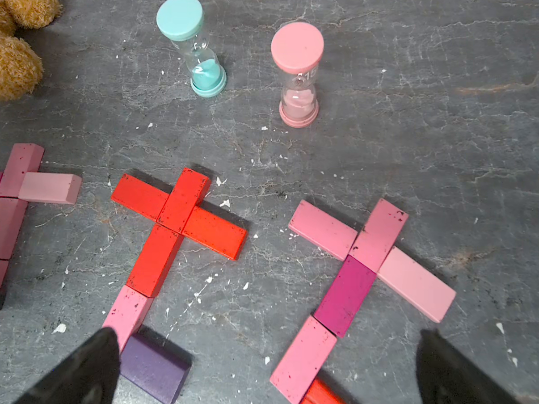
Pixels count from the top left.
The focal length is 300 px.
the purple block @ (336,311) side relative to gripper (left/right): right
measured depth of the light pink block @ (312,224): 11 inches
the purple block @ (336,311) depth value: 10 inches
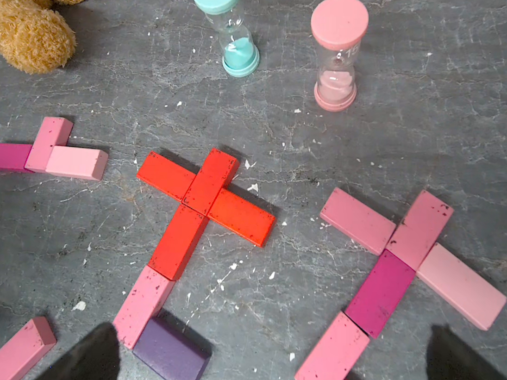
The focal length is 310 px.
the purple block @ (381,293) side relative to gripper (left/right): right
measured depth of the pink block @ (446,273): 10 inches
the purple block @ (381,293) depth value: 10 inches
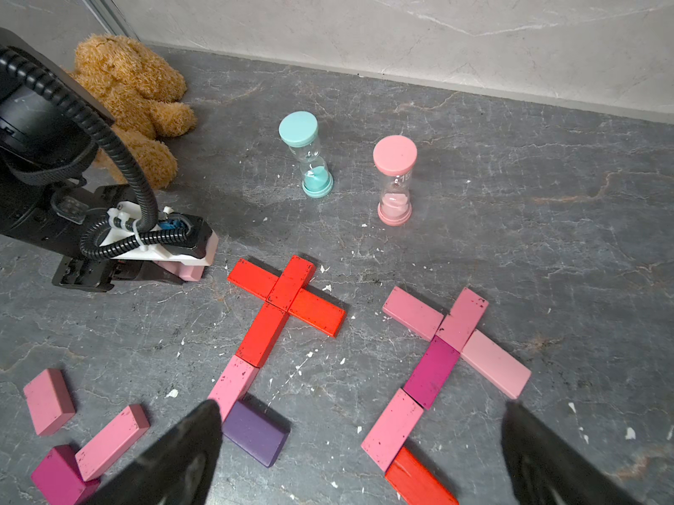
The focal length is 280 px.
the red block @ (258,344) side relative to gripper (left/right): left
measured depth of the red block @ (258,344): 12 inches
the pink block @ (106,447) depth value: 11 inches
